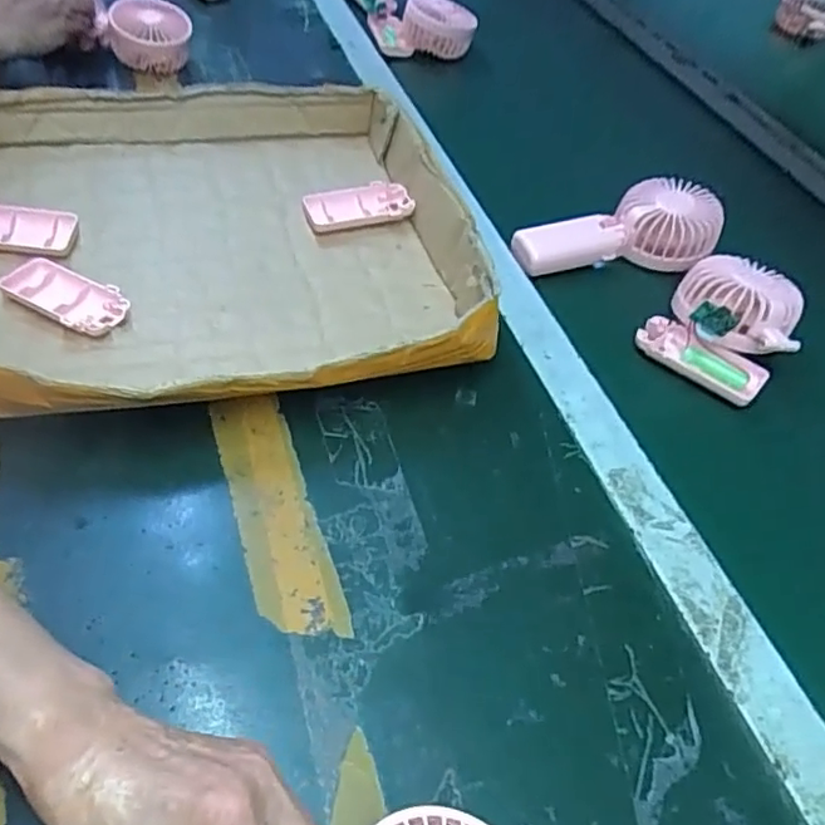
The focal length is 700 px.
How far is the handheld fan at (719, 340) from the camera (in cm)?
54.8
